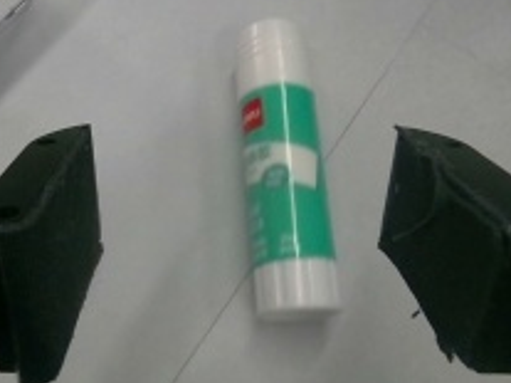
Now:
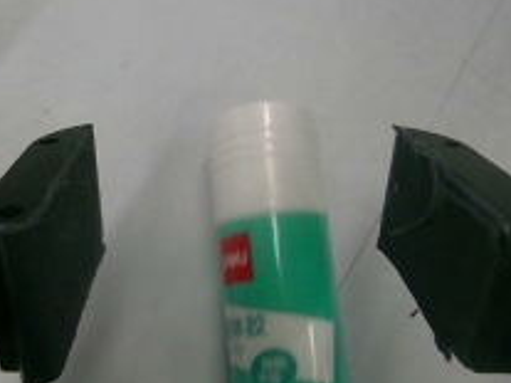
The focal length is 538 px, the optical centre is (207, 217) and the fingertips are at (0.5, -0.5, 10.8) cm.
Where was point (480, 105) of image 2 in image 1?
[429, 49]
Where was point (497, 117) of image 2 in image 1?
[442, 57]
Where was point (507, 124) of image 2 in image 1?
[449, 62]
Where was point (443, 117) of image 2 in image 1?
[402, 56]
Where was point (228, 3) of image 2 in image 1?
out of view
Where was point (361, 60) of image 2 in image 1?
[343, 16]
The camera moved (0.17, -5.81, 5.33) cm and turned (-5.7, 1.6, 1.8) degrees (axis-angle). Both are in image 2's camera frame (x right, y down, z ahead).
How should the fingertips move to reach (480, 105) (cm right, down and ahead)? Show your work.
Match in image 1: (429, 49)
Lens distortion: small
Corrected for the turn = (429, 49) rotated by (5.7, -1.6, -1.8) degrees = (413, -17)
Disparity in y = -17 - 105 = -122 px
Pixels from centre = -17 - 217 = -234 px
Depth = (focal length * move down - pixels from centre * move ahead) / disparity = (538 * (-5.81) - (-234) * 5.33) / (-122) = (-3125.78 - (-1247.22)) / (-122) = -1878.56 / (-122) = 15.4 cm
Right of the camera = (x - centre x) * depth / focal length = (480 - 207) * 15.4 / 538 = 7.8 cm
Down from the camera = (y - centre y) * depth / focal length = (105 - 217) * 15.4 / 538 = -3.2 cm
Offset = (right, down, depth) - fingertips = (7.8, -3.2, 15.4) - (0.5, -0.5, 10.8) = (7.3, -2.7, 4.6) cm
If I closed now, would that point be between the fingertips? no
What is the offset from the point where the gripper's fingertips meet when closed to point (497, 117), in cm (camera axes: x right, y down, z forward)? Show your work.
Match in image 1: (442, 57)
Lens distortion: small
Corrected for the turn = (442, 57) rotated by (5.7, -1.6, -1.8) degrees = (426, -8)
Disparity in y = -8 - 117 = -125 px
Pixels from centre = -8 - 217 = -225 px
Depth = (focal length * move down - pixels from centre * move ahead) / disparity = (538 * (-5.81) - (-225) * 5.33) / (-125) = (-3125.78 - (-1199.25)) / (-125) = -1926.53 / (-125) = 15.4 cm
Right of the camera = (x - centre x) * depth / focal length = (497 - 207) * 15.4 / 538 = 8.3 cm
Down from the camera = (y - centre y) * depth / focal length = (117 - 217) * 15.4 / 538 = -2.9 cm
Offset = (right, down, depth) - fingertips = (8.3, -2.9, 15.4) - (0.5, -0.5, 10.8) = (7.8, -2.4, 4.6) cm
If I closed now, would that point be between the fingertips? no
